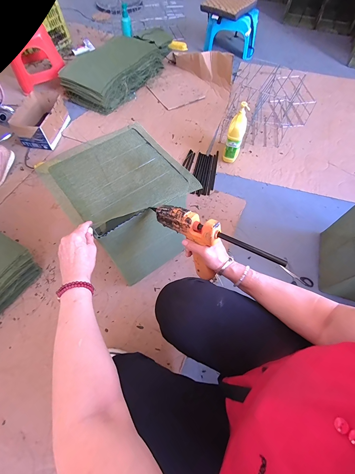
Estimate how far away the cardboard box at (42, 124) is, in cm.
122.7
